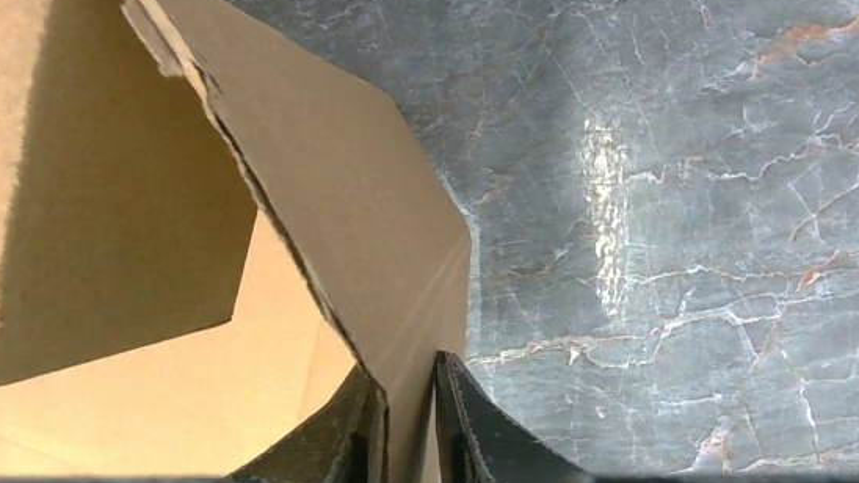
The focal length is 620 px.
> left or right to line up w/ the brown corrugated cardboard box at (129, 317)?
left
